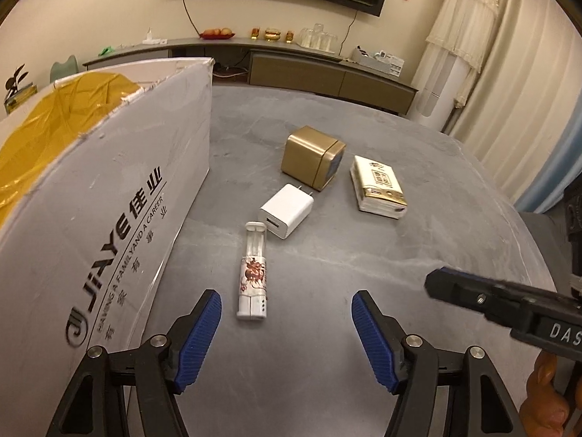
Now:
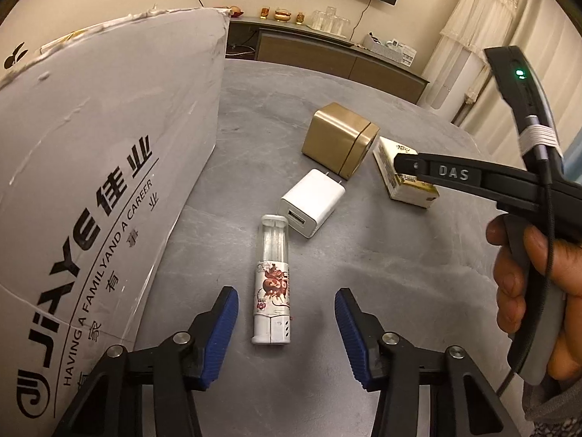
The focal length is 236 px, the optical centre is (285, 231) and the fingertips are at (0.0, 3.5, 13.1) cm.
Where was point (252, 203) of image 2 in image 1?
[238, 214]
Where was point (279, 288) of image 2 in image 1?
[257, 275]
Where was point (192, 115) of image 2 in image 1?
[188, 149]
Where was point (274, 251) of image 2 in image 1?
[255, 249]
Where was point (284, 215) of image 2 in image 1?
[263, 221]
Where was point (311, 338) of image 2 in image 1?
[284, 314]
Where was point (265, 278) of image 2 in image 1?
[246, 268]
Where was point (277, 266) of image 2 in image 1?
[256, 259]
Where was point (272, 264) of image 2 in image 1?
[252, 258]
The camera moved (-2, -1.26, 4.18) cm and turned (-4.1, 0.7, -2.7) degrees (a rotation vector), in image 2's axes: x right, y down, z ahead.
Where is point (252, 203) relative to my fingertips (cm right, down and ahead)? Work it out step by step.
In image 1: (238, 214)
Lens distortion: small
With the camera's turn undone = (238, 214) rotated by (4.1, -0.7, 2.7) degrees = (236, 195)
Disparity in x = 236 - 252 = -16 px
Pixels from centre = 236 - 285 = -49 px
Depth = (focal length * move right - pixels from centre * move ahead) / disparity = (236 * (-2) - (-49) * 4.18) / (-16) = (-472 - (-204.82)) / (-16) = -267.18 / (-16) = 16.7 cm
Right of the camera = (x - centre x) * depth / focal length = (252 - 285) * 16.7 / 236 = -2.3 cm
Down from the camera = (y - centre y) * depth / focal length = (203 - 231) * 16.7 / 236 = -2.0 cm
From the fingertips = (right, down, depth) - fingertips = (-2.3, -2.0, 16.7) - (0.0, 3.5, 13.1) = (-2.3, -5.5, 3.6) cm
Between the fingers? no
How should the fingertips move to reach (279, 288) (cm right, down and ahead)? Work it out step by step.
In image 1: (257, 275)
Lens distortion: small
With the camera's turn undone = (257, 275) rotated by (4.1, -0.7, 2.7) degrees = (253, 256)
Disparity in y = 256 - 288 = -32 px
Pixels from centre = 256 - 231 = 25 px
Depth = (focal length * move down - pixels from centre * move ahead) / disparity = (236 * (-1.26) - 25 * 4.18) / (-32) = (-297.36 - 104.5) / (-32) = -401.86 / (-32) = 12.6 cm
Right of the camera = (x - centre x) * depth / focal length = (279 - 285) * 12.6 / 236 = -0.3 cm
Down from the camera = (y - centre y) * depth / focal length = (288 - 231) * 12.6 / 236 = 3.0 cm
From the fingertips = (right, down, depth) - fingertips = (-0.3, 3.0, 12.6) - (0.0, 3.5, 13.1) = (-0.3, -0.5, -0.5) cm
Between the fingers? yes
